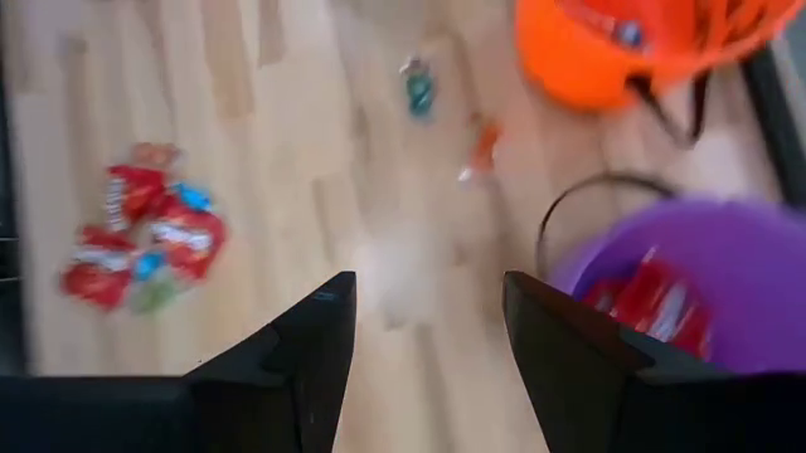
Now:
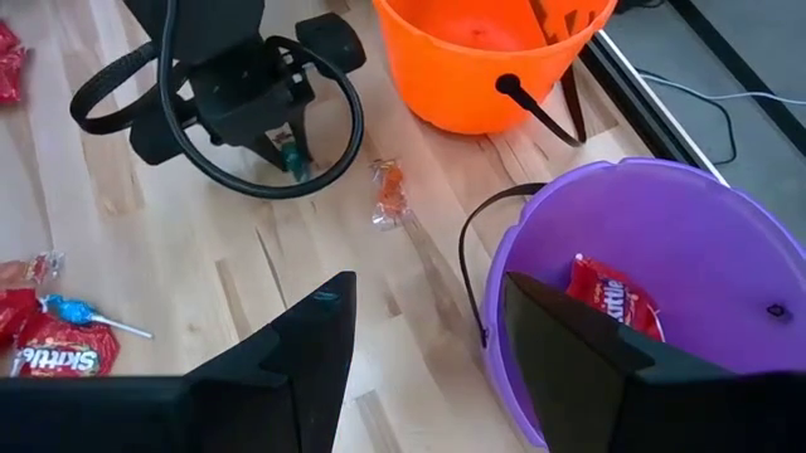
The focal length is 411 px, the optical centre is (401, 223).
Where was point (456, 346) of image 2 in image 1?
hidden
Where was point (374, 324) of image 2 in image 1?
[439, 268]
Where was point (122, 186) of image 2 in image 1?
[237, 90]
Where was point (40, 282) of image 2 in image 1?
[169, 167]
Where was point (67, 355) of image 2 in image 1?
[187, 235]
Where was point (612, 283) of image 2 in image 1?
[676, 288]
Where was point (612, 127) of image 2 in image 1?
[734, 123]
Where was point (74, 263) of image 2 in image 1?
[195, 154]
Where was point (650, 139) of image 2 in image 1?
[773, 149]
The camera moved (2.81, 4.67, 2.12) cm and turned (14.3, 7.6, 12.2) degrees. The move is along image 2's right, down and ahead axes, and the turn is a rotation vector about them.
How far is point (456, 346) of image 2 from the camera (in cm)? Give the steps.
Same point in image 1: hidden, so can't triangulate
Estimated depth ≈ 33.0 cm
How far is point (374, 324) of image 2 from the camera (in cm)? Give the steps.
Same point in image 1: (439, 268)
Lens distortion: small
With the camera's turn undone = (439, 268) rotated by (-14.3, -7.6, -12.2) degrees = (406, 372)
Disparity in y = 372 - 324 = 48 px
Pixels from centre = 372 - 223 = 149 px
Depth = (focal length × move down - pixels from centre × move ahead) / disparity = (411 × 4.67 - 149 × 2.12) / 48 = (1919.37 - 315.88) / 48 = 1603.49 / 48 = 33.4 cm
